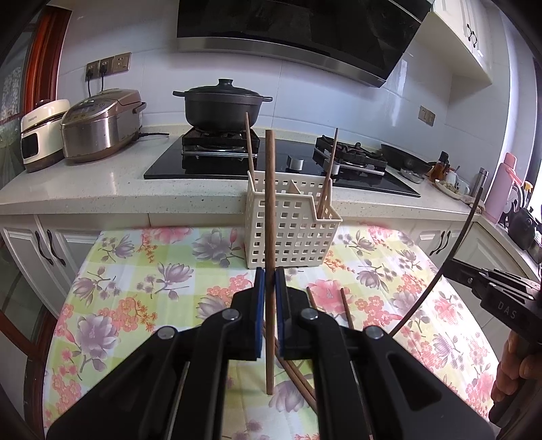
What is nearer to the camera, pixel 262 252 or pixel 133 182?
pixel 262 252

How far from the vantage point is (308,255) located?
0.36 meters

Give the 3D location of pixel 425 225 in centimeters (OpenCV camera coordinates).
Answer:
(55.2, 1.1, 58.9)

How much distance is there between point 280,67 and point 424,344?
3.346 feet

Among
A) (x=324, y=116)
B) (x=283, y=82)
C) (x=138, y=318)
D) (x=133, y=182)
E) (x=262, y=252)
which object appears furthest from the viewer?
(x=324, y=116)

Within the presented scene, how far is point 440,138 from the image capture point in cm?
102.7

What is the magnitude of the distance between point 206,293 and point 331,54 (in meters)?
0.91

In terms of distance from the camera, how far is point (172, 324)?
239 mm

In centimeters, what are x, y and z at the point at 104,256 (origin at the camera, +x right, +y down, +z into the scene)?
(-31.9, 6.4, 30.7)

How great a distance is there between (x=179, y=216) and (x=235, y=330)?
0.36 meters

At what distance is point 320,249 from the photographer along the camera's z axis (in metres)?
0.35

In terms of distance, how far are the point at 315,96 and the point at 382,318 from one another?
2.985 ft

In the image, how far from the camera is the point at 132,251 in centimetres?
33.5

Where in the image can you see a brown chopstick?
(269,237)

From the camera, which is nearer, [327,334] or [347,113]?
[327,334]

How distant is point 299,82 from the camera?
76.6 cm

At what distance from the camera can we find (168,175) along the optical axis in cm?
39.1

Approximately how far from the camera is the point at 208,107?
45.8 centimetres
